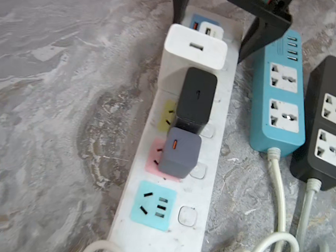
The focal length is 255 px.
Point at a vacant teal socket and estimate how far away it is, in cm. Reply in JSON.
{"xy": [153, 206], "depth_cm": 22.2}
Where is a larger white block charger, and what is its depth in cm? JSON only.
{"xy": [195, 52], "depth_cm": 22.1}
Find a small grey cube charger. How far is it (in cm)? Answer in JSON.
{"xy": [180, 153], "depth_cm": 20.6}
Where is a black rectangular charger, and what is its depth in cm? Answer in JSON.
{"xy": [195, 96], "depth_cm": 21.3}
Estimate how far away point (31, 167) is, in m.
0.249
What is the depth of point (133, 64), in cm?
31.3
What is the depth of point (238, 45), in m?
0.310
